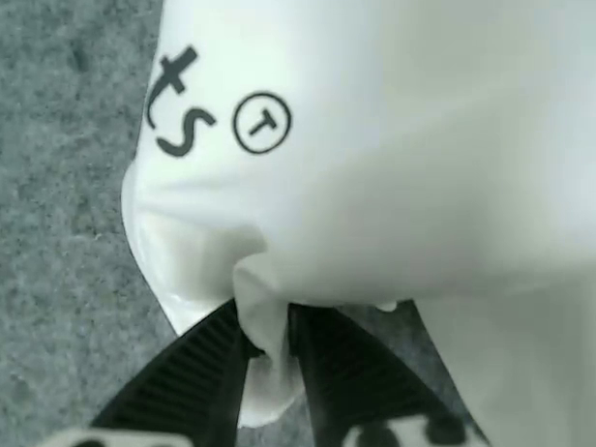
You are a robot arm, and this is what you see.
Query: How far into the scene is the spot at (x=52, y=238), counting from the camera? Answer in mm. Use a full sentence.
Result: The distance from the camera to the spot at (x=52, y=238) is 140 mm.
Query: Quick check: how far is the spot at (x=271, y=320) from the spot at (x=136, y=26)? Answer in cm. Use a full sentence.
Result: The direct distance between the spot at (x=271, y=320) and the spot at (x=136, y=26) works out to 9.8 cm.
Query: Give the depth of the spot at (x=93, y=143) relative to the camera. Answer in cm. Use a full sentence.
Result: Measured from the camera, the spot at (x=93, y=143) is 13.7 cm away.
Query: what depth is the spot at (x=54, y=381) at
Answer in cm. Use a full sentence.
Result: The depth of the spot at (x=54, y=381) is 14.4 cm.
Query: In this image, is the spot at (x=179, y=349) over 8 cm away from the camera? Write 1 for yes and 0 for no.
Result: 1
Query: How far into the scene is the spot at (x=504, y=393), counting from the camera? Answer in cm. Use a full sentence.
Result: In this image, the depth of the spot at (x=504, y=393) is roughly 13.7 cm.
